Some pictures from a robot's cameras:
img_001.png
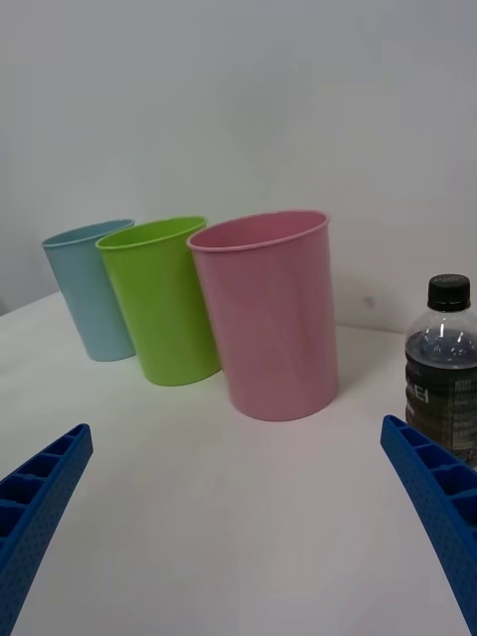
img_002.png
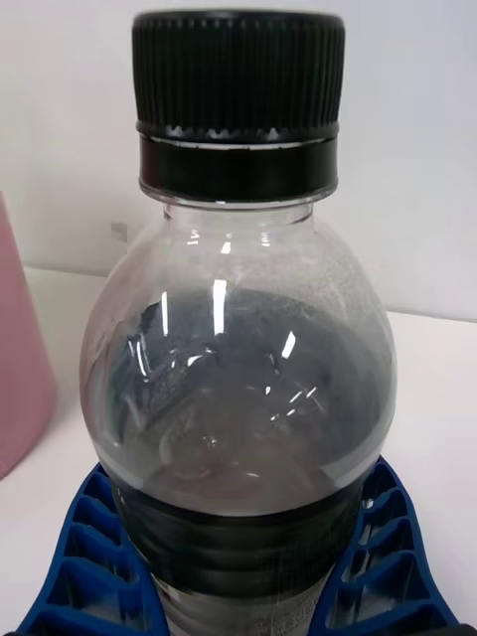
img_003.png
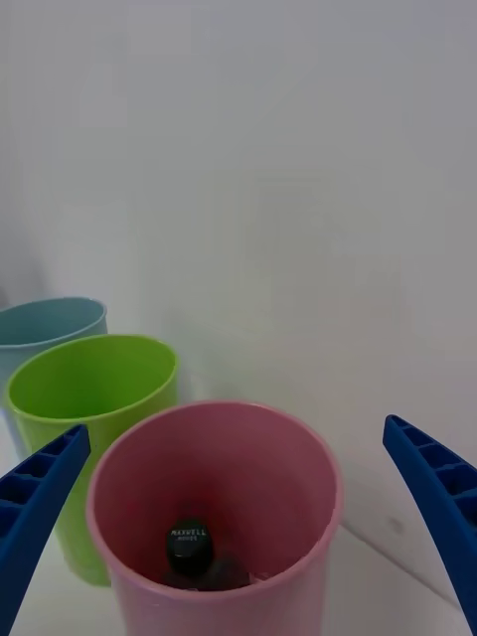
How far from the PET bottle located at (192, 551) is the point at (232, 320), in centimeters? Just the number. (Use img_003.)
27.8
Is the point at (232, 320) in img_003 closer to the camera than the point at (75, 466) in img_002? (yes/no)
No.
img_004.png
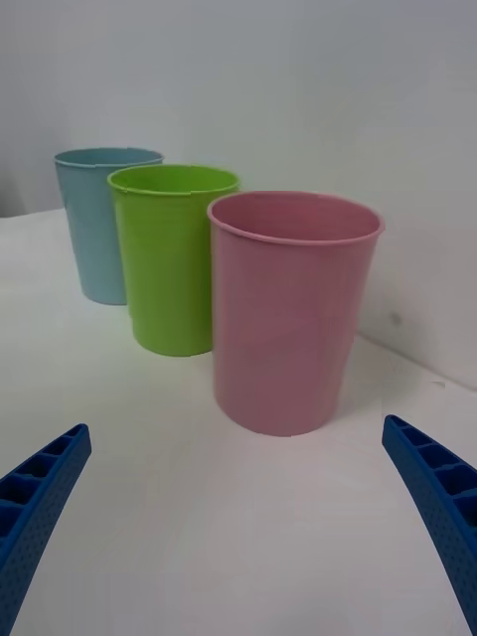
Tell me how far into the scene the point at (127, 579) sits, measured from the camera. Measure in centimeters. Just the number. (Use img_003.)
19.5
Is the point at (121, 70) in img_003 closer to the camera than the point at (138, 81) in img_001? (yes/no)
Yes.
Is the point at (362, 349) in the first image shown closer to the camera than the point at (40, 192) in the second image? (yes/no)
No.
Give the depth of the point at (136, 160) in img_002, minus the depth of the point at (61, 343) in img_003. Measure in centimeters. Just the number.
-12.9
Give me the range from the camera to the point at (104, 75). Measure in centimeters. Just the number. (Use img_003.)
56.5
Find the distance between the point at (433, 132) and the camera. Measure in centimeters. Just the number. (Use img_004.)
43.2
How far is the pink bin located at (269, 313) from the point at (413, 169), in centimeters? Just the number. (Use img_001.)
28.7
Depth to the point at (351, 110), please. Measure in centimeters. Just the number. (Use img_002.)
28.2
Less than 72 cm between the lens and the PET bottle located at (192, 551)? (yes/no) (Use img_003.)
Yes.
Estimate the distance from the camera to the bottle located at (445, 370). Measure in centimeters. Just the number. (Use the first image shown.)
31.8
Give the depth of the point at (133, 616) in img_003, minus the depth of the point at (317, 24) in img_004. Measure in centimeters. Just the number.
-26.4
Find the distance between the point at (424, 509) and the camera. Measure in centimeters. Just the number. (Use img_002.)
21.0
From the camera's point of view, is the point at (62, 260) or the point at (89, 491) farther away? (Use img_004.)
point at (62, 260)
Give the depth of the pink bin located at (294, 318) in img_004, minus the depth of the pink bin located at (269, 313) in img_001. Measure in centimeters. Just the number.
-7.7
